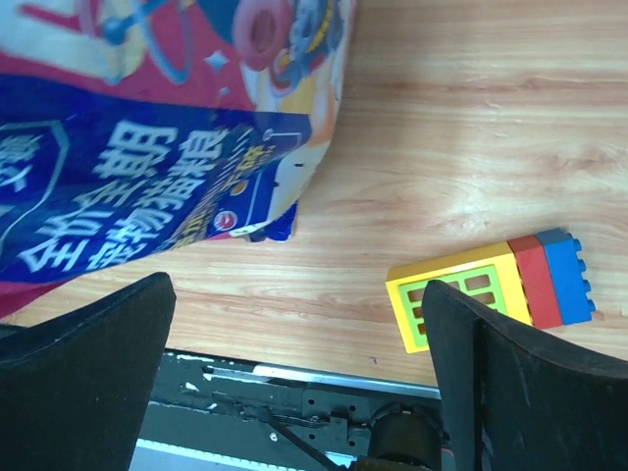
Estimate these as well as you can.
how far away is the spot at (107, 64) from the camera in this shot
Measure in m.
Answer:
0.096 m
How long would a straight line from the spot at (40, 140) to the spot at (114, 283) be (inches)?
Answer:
14.9 in
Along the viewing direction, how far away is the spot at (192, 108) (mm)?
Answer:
127 mm
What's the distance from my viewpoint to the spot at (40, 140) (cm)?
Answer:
10.1 cm
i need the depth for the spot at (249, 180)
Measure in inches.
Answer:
8.6 in
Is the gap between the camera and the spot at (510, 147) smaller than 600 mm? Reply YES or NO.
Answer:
YES
